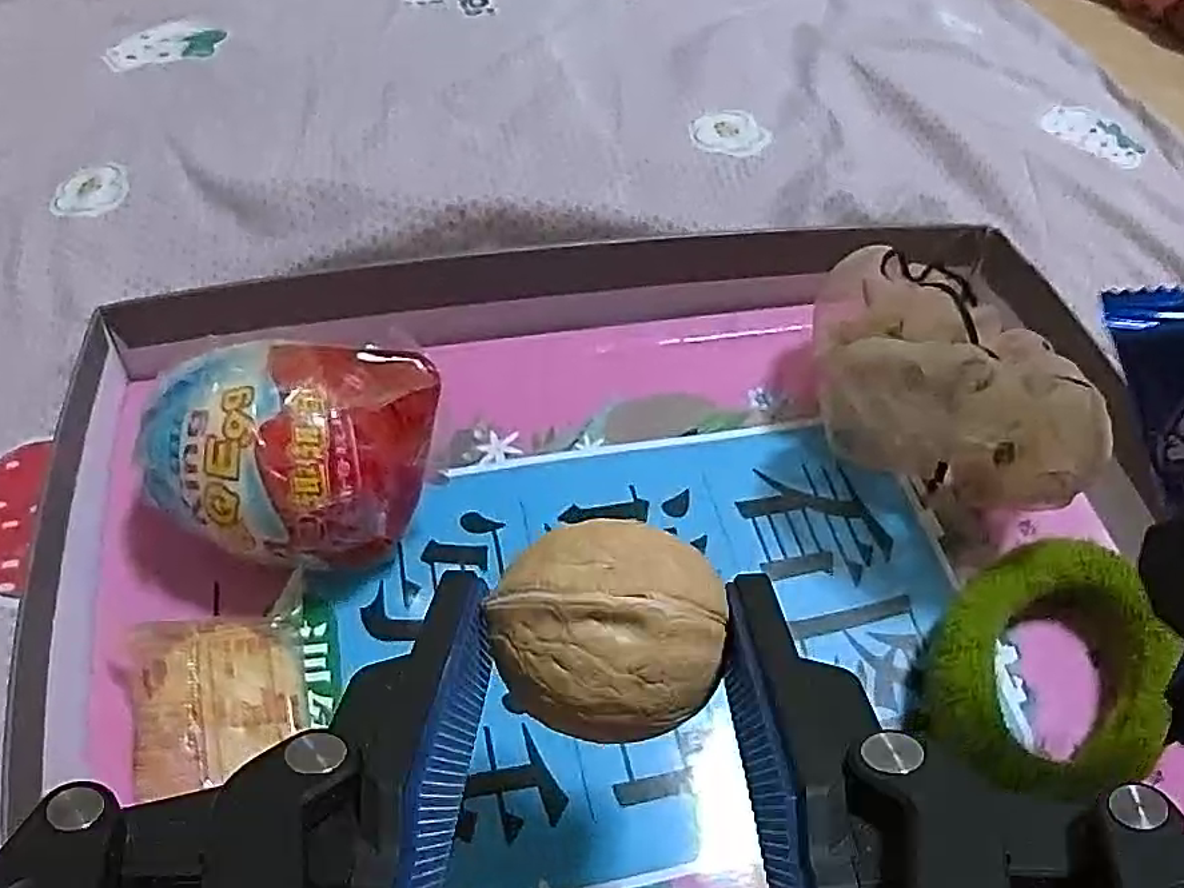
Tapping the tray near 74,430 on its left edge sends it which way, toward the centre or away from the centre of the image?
toward the centre
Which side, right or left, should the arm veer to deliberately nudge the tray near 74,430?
left
